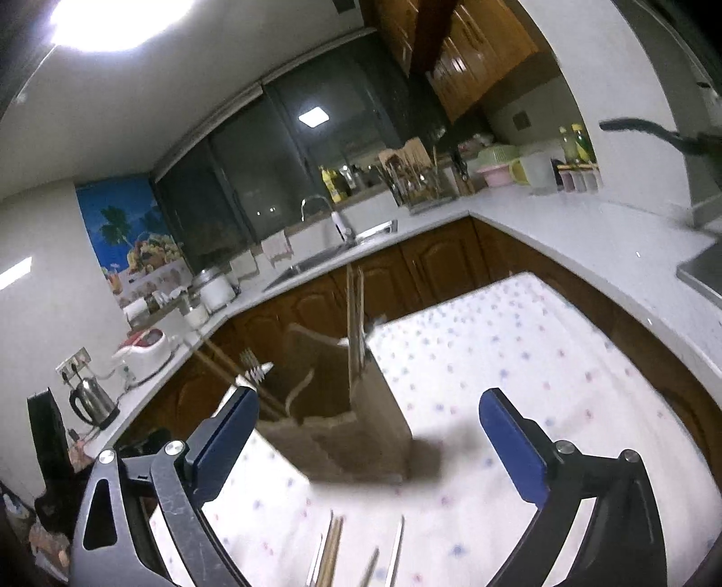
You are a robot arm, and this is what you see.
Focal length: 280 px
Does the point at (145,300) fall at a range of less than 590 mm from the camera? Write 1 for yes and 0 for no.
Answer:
0
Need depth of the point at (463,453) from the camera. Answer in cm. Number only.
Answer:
26.0
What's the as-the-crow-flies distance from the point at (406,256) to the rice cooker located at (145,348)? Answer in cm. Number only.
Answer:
130.7
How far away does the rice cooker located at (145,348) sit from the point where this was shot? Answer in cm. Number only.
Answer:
96.7
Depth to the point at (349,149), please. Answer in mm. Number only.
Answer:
1700
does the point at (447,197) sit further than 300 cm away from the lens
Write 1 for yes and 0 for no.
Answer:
0
